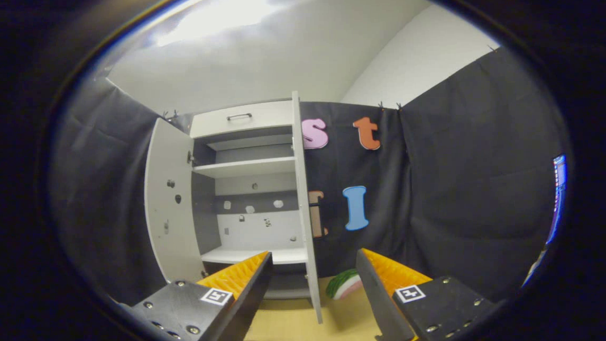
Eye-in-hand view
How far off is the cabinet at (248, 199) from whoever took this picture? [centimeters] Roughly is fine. 90 cm.
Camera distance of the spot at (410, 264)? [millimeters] 923 mm.
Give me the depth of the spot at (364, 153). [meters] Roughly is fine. 1.11 m.
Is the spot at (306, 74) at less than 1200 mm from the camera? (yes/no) No.
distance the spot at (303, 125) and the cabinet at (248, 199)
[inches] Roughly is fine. 25 in.
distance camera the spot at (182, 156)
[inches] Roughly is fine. 22 in.
